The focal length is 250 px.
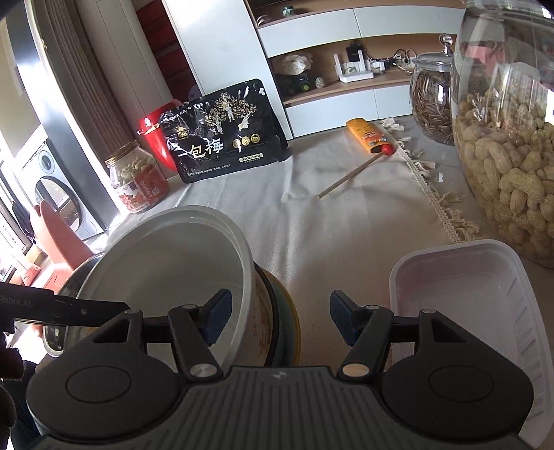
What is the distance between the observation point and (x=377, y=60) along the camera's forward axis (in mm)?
1434

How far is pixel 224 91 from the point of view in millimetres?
407

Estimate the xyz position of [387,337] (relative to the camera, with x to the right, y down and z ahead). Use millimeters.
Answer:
(34, 33, 72)

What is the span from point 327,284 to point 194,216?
145 millimetres

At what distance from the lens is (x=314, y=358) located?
19.0 cm

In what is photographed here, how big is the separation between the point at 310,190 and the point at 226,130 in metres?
0.213

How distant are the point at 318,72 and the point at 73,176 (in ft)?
5.915

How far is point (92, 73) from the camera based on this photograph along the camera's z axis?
102.0cm

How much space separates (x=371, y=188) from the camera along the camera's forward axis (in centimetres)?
32.2

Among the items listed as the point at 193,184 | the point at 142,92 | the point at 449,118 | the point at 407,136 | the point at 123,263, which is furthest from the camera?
the point at 142,92

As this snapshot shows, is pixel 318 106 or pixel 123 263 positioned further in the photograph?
pixel 318 106

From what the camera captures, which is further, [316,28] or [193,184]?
[316,28]

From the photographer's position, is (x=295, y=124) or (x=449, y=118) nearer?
(x=449, y=118)

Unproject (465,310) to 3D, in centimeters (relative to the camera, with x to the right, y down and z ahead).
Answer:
(15.5, 6.5, 16.8)

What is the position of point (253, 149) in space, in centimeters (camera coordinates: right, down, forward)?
(-4.7, -15.3, 45.1)

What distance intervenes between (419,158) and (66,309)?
0.447 meters

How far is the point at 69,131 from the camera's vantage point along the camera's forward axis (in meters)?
1.032

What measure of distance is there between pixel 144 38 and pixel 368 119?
1.541 meters

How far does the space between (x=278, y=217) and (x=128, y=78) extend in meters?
1.505

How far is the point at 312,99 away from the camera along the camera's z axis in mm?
1427

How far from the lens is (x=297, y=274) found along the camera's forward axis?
0.857 feet

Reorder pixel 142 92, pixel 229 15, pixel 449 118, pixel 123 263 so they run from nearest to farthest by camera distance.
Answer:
pixel 123 263 < pixel 449 118 < pixel 229 15 < pixel 142 92

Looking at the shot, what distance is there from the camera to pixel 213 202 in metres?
0.430
